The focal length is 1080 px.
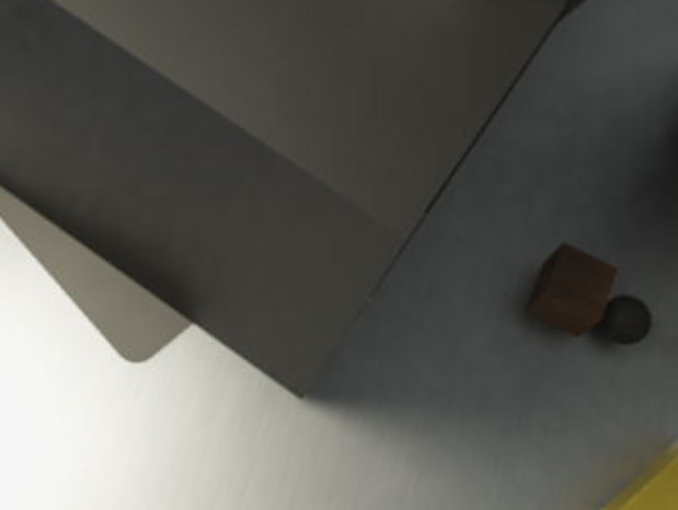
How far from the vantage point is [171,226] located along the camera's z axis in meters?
0.477

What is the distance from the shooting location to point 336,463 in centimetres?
55.5

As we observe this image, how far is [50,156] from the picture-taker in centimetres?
49.4

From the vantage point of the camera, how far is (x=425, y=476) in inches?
22.10

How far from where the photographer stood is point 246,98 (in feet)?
1.231

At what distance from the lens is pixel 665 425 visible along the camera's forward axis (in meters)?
0.598

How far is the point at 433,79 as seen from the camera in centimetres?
39.4

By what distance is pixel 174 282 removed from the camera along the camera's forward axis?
532mm

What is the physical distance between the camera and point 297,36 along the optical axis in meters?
0.389
